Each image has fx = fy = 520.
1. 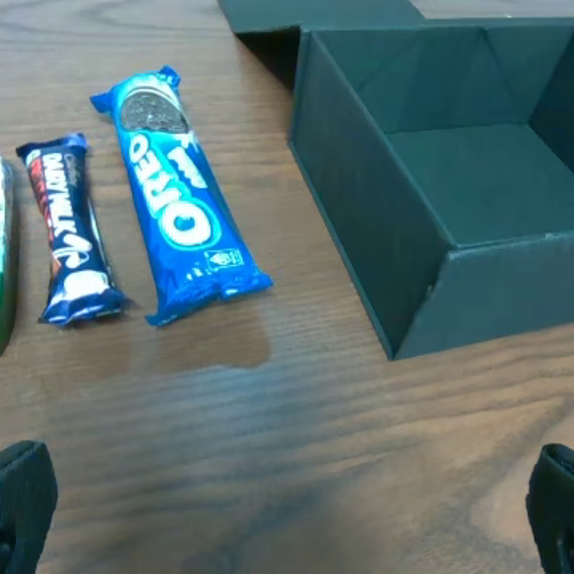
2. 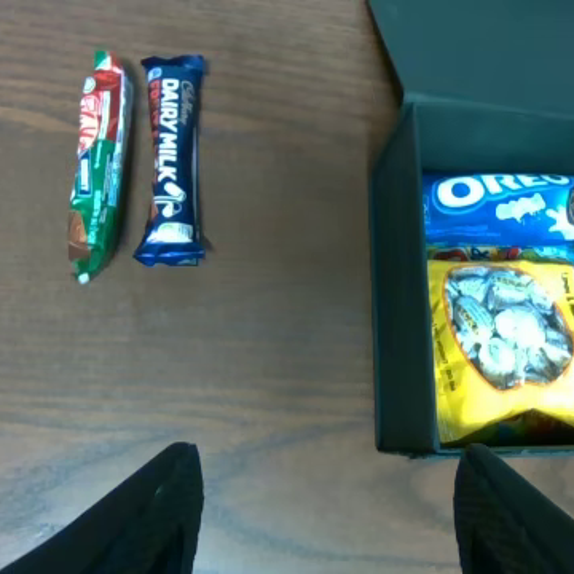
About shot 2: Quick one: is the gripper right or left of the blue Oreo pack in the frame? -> left
